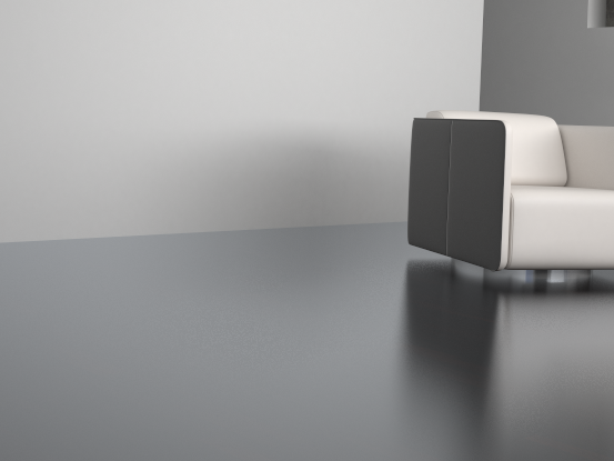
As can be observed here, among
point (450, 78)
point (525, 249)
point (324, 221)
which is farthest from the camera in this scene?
point (450, 78)

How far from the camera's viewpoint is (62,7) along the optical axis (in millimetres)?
4534

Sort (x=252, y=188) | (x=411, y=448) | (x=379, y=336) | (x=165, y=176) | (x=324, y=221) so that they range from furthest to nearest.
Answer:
(x=324, y=221) > (x=252, y=188) > (x=165, y=176) > (x=379, y=336) > (x=411, y=448)

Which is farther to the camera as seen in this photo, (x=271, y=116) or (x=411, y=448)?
(x=271, y=116)

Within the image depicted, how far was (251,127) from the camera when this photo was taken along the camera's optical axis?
5.43 m

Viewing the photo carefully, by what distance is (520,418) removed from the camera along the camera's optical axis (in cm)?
218

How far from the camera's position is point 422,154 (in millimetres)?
4606

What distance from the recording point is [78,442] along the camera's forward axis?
1.88 m

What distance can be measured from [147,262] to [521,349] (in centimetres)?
180

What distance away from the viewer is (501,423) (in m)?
2.13

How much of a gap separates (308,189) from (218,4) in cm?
125

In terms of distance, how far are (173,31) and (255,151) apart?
0.86 metres

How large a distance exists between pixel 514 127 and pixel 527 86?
3713 mm

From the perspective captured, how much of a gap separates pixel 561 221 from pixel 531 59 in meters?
4.41

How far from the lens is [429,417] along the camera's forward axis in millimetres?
2153

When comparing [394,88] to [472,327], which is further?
[394,88]

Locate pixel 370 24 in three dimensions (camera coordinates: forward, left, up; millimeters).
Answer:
(6001, -396, 1277)

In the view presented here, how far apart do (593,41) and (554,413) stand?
6.07m

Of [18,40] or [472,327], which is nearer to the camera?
[472,327]

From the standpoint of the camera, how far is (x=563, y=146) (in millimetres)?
4744

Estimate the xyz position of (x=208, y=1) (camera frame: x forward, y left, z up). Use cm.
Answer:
(512, 53, 122)

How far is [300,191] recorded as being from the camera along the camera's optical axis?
226 inches

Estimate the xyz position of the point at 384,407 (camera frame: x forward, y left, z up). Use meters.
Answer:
(2.21, -0.17, -0.38)
